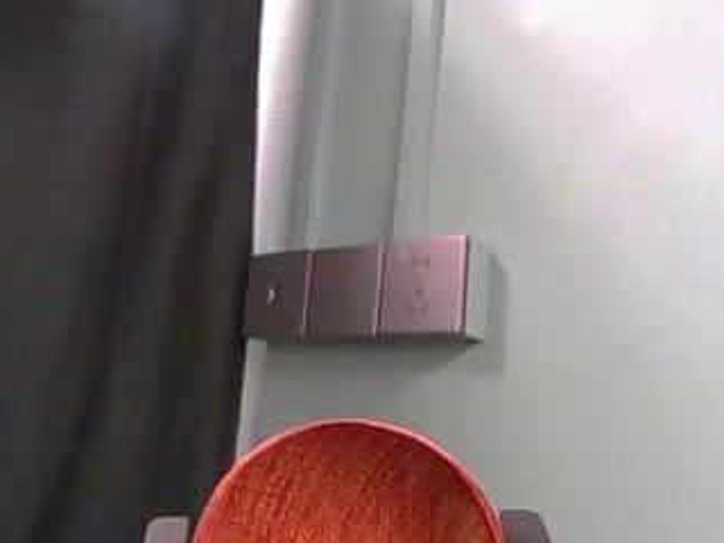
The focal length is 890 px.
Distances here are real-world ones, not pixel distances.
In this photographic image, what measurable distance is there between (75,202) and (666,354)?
0.518m

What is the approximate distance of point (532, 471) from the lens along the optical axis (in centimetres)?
71.3

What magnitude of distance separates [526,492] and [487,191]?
0.825 feet

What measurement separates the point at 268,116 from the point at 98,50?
19.1cm

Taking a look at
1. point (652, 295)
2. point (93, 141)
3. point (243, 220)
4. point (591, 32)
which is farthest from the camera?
point (243, 220)

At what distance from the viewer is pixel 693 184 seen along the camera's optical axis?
681 mm

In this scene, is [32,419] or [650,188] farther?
[32,419]

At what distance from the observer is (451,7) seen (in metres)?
0.848

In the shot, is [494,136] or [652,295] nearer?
[652,295]

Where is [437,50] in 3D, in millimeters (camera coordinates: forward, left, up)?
(847, -71, 210)

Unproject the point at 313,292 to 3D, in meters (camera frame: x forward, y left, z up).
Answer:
(0.827, 0.046, -0.019)

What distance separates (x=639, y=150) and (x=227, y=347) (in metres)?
0.423

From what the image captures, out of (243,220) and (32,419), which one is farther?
(243,220)

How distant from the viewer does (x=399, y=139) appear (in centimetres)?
85.4

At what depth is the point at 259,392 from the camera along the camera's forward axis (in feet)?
2.959

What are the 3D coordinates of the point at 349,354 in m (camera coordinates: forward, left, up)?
(0.840, 0.013, -0.076)

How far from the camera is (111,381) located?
822mm

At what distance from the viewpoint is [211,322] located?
34.27 inches

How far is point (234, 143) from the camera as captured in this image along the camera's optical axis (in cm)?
91.3

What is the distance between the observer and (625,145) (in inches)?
28.29

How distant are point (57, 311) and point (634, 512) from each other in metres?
0.503

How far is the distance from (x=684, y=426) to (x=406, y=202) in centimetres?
31.0

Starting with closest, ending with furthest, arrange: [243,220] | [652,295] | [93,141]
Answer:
[652,295]
[93,141]
[243,220]
